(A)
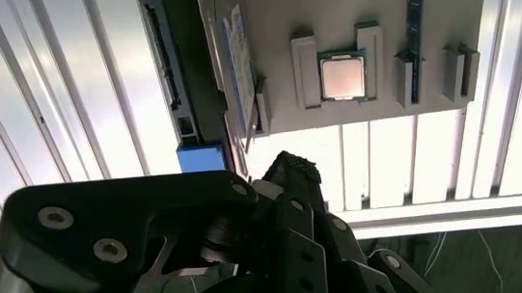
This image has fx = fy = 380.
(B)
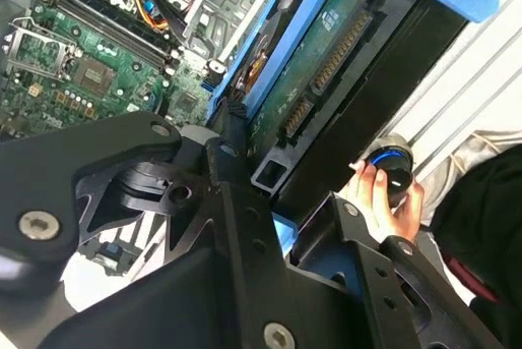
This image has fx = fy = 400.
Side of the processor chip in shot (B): left.
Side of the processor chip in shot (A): right.
